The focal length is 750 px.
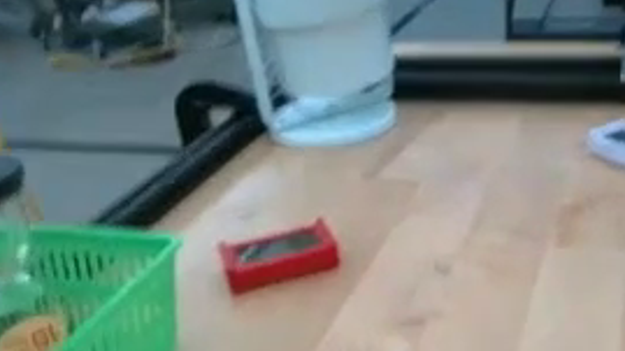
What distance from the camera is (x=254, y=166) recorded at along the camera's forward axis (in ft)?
1.876

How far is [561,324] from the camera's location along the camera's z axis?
341mm

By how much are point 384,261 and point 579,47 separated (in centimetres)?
36.5

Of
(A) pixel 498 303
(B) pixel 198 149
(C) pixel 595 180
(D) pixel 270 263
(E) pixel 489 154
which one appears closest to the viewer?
(A) pixel 498 303

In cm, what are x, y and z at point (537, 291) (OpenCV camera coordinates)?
(11.4, 5.8, 36.8)

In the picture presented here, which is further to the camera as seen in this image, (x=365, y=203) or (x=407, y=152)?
(x=407, y=152)

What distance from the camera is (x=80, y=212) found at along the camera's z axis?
255.7 cm

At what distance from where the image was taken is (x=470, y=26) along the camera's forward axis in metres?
3.451

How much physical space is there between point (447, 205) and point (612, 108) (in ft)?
0.649

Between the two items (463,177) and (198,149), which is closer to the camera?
(463,177)

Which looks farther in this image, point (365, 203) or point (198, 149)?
point (198, 149)

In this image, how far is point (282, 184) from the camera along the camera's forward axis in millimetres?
538

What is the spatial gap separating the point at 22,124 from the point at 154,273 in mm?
3331

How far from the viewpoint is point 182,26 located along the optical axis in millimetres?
4418

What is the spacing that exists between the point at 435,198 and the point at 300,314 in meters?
0.140

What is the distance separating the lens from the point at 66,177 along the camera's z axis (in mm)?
2847

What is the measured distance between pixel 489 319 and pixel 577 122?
0.264 meters

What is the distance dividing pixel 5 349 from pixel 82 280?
0.046 metres

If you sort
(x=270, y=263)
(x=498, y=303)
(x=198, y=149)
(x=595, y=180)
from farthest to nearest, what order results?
(x=198, y=149), (x=595, y=180), (x=270, y=263), (x=498, y=303)

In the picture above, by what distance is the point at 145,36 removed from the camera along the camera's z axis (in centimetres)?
414.1

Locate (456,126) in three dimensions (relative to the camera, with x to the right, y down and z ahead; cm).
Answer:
(11.3, -3.8, 58.8)

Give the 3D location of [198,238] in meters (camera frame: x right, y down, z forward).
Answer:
(-0.068, 0.040, 0.482)

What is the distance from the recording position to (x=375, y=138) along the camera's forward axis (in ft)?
1.938
